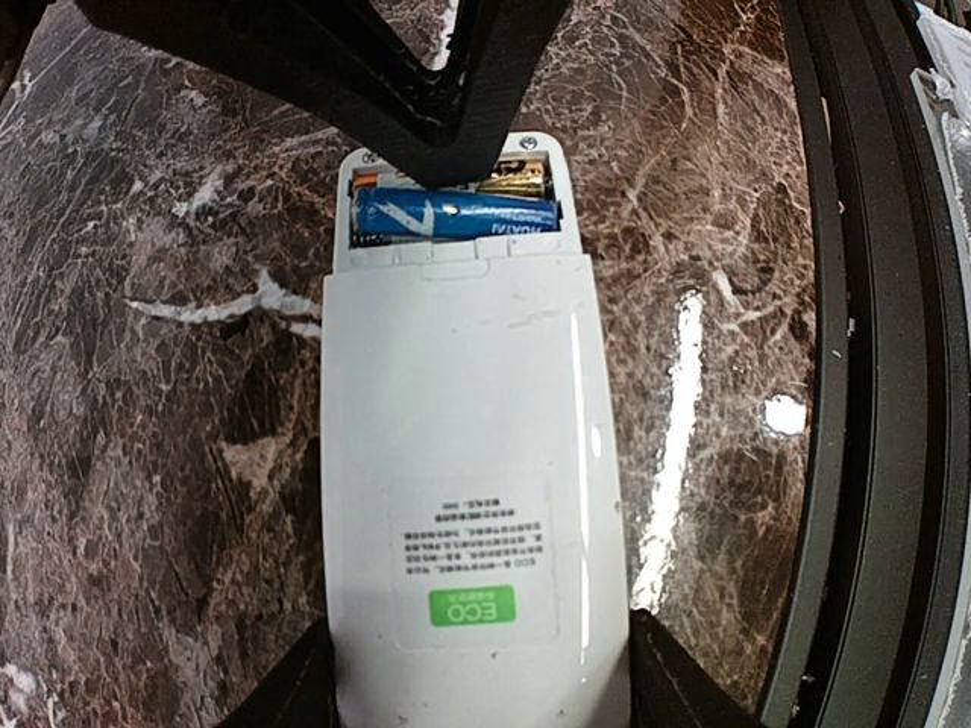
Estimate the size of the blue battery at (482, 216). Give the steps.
True size ≈ 4.3 cm
Opposite edges: (352, 210), (557, 220)
Apparent size = √((557 − 352)² + (220 − 210)²) = 205 px
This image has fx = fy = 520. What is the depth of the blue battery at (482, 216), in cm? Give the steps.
Distance = focal length × true size ÷ apparent size = 520 × 4.3 ÷ 205 = 10.9 cm
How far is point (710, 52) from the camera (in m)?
0.134
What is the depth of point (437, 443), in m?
0.091
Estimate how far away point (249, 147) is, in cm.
13.5
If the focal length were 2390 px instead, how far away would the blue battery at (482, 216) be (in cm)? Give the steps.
Distance = focal length × true size ÷ apparent size = 2390 × 4.3 ÷ 205 = 50.1 cm
